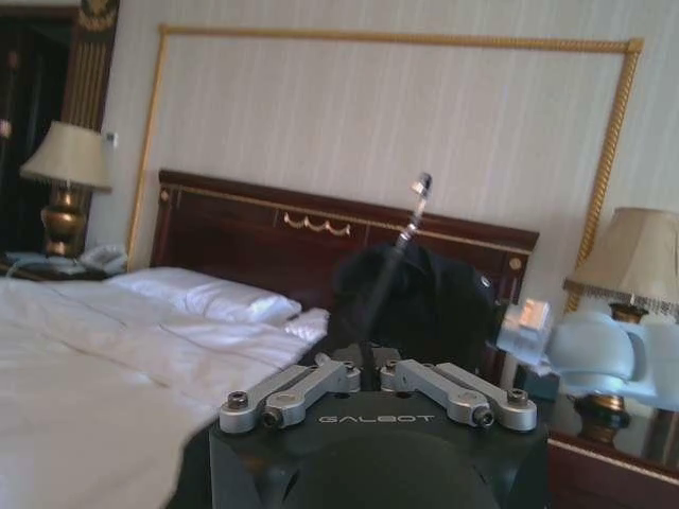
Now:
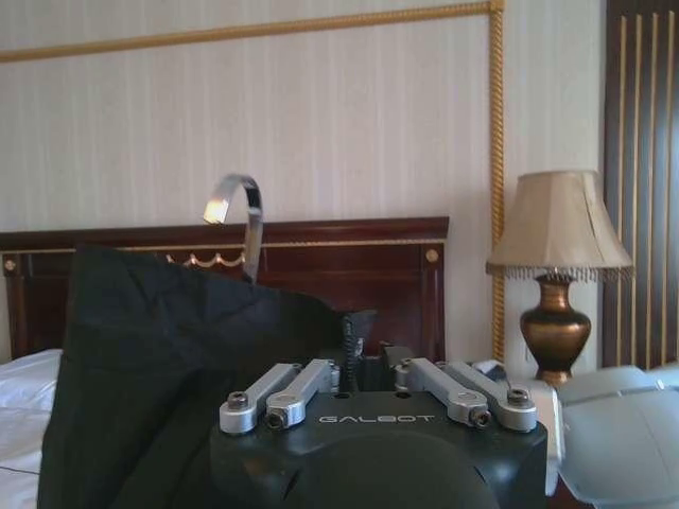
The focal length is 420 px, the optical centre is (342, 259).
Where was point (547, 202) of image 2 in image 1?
[637, 235]
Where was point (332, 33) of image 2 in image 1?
[470, 51]
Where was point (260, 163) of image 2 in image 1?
[380, 153]
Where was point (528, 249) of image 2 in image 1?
[608, 274]
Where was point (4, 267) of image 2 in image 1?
[160, 197]
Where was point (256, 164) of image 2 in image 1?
[376, 154]
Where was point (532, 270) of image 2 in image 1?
[608, 296]
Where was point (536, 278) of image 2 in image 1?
[610, 304]
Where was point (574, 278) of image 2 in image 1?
[647, 310]
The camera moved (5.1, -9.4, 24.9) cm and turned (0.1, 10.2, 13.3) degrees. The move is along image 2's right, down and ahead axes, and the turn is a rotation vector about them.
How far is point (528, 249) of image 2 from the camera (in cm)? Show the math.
In image 1: (608, 274)
Lens distortion: small
Corrected for the turn = (608, 274) rotated by (-0.1, -10.2, -13.3) degrees = (510, 225)
Disparity in y = 225 - 249 = -24 px
Pixels from centre = 225 - 259 = -34 px
Depth = (focal length × move down - pixels from centre × move ahead) / disparity = (420 × (-9.4) - (-34) × 24.9) / (-24) = (-3948 - (-846.6)) / (-24) = -3101.4 / (-24) = 129.2 cm
